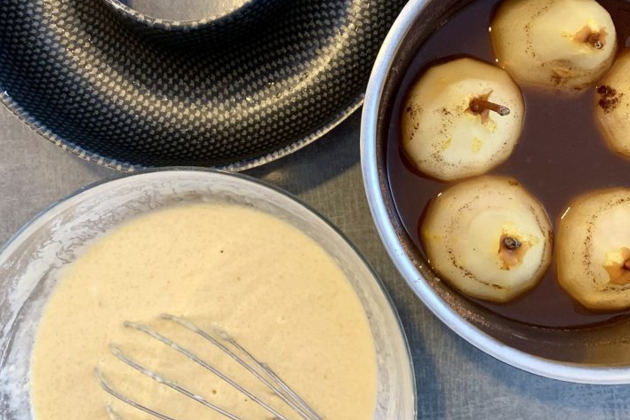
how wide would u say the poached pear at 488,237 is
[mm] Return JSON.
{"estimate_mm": 64}
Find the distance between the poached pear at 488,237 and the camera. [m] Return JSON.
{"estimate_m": 0.54}
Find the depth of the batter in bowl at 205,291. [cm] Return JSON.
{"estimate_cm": 61}
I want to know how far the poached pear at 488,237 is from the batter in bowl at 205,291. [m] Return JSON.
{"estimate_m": 0.16}
